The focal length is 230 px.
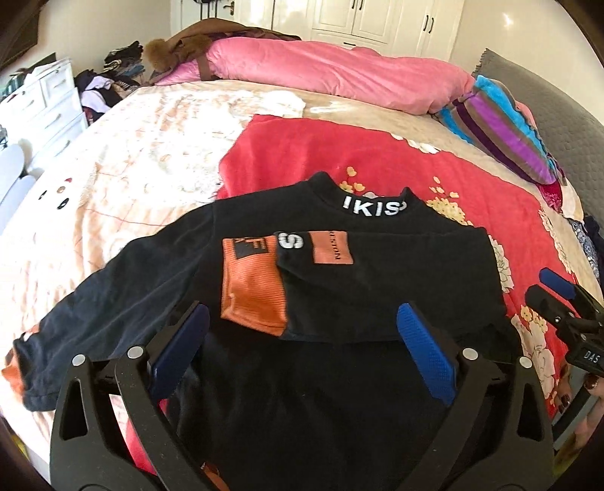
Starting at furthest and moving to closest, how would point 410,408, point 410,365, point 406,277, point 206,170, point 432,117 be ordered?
point 432,117 → point 206,170 → point 406,277 → point 410,365 → point 410,408

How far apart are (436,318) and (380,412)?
4.31 inches

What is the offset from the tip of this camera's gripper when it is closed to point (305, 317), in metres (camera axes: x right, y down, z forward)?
(0.003, 0.028, 0.051)

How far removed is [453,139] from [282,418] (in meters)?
0.835

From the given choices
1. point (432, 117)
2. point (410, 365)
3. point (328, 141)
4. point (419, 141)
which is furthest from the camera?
point (432, 117)

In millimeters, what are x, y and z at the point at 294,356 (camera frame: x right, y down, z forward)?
(-6, 91, 166)

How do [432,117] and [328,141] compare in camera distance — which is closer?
[328,141]

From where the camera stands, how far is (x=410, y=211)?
291mm

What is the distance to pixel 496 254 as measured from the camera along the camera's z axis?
287mm

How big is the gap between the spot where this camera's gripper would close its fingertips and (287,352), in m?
0.066

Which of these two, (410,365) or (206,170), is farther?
(206,170)

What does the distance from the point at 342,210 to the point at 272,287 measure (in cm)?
13.6

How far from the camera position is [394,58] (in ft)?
1.966

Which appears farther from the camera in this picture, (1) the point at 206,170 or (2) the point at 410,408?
(1) the point at 206,170

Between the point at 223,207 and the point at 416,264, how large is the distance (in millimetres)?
222

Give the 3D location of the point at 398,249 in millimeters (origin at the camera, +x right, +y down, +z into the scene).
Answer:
(110, 10, 248)

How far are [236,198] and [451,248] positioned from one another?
276mm

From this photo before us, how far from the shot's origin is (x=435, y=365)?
67mm

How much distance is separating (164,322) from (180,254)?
7.6 cm

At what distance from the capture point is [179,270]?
0.199m

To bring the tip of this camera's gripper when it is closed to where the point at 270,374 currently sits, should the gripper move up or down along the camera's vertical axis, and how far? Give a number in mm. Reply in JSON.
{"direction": "down", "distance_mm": 66}

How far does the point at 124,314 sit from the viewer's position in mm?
163

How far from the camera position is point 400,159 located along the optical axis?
1.281 ft

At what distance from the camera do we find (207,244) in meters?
0.219

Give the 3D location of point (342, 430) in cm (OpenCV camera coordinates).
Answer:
(3.1, 14.4, 13.1)

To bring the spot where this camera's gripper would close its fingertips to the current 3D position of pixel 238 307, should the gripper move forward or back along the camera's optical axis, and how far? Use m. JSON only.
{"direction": "forward", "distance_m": 0.046}

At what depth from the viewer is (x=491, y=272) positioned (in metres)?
0.238
